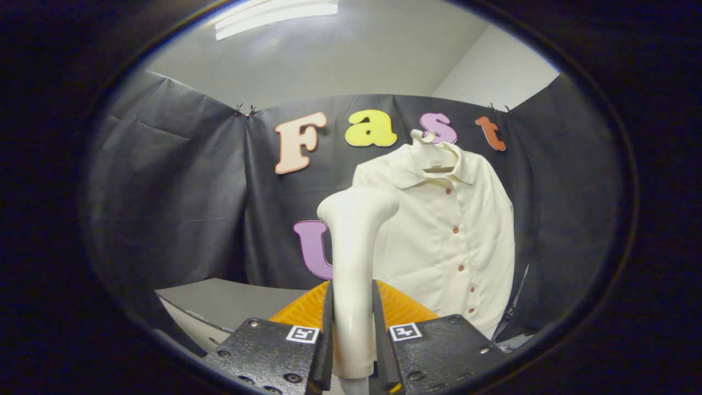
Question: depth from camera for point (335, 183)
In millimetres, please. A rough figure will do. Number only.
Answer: 743

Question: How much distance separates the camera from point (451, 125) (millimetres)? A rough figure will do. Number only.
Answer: 812

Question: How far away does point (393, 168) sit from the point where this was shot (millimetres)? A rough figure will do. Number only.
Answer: 379

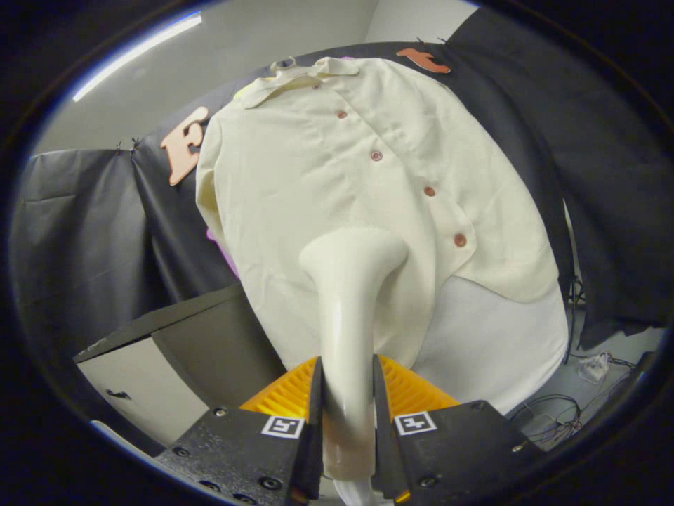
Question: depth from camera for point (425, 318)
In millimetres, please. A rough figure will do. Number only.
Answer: 224

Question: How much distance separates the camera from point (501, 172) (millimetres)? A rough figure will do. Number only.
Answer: 238

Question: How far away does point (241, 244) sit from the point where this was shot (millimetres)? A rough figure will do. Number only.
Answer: 269

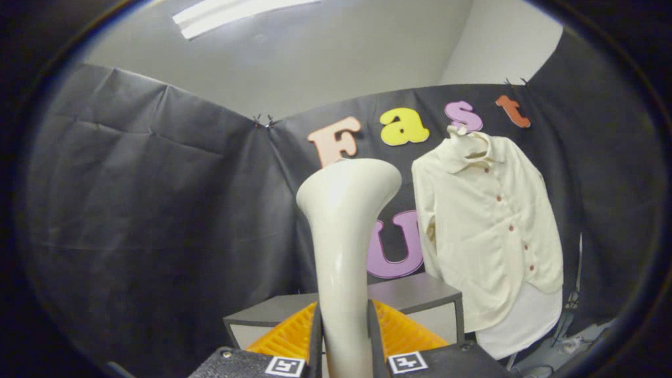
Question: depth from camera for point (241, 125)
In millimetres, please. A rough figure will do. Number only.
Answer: 903

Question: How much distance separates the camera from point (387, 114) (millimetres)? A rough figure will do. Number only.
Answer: 1037

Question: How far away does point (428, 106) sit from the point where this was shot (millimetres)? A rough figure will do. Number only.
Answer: 1022

